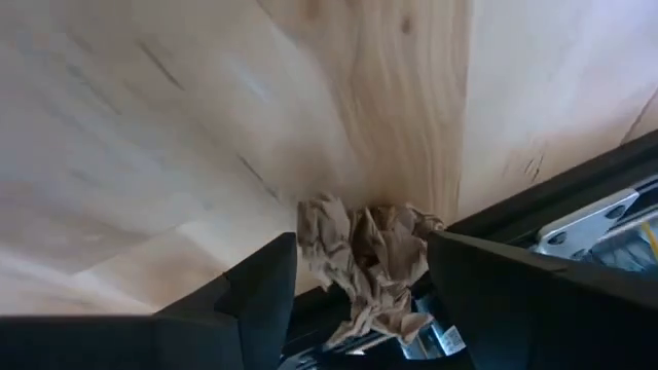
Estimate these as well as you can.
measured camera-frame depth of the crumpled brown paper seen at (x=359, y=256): 11.3 cm
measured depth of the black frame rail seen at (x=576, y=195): 16.2 cm
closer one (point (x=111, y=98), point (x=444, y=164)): Point (x=111, y=98)
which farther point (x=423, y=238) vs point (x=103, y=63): Point (x=423, y=238)
